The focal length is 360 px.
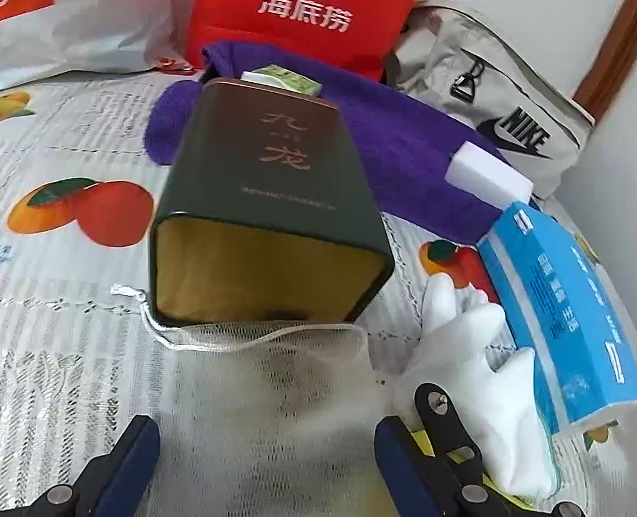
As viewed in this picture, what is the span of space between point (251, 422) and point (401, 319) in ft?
0.331

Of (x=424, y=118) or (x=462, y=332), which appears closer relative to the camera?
(x=462, y=332)

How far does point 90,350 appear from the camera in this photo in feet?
0.377

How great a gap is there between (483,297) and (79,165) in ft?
0.890

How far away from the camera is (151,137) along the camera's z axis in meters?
0.196

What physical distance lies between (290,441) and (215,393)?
34mm

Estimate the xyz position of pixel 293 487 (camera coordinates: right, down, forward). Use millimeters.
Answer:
(-7, 77, 105)

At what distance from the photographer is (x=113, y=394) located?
0.354ft

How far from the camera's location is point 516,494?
10.8 centimetres

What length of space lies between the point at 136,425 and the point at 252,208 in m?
0.075

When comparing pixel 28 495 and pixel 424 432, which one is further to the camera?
pixel 424 432

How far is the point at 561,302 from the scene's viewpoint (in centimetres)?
18.5

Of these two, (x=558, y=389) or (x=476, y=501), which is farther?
(x=558, y=389)

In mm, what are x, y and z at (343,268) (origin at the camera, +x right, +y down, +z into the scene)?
(8, 3, 120)

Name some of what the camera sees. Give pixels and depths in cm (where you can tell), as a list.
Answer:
- white mesh drawstring pouch [269, 449]
- rigid dark green box [274, 184]: 11.7 cm
- pale fabric Nike bag [498, 96]: 38.7 cm
- Miniso bag [51, 8]

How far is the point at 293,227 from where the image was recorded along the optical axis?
0.107m

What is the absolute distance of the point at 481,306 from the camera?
0.165 metres

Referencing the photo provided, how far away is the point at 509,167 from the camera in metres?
0.313
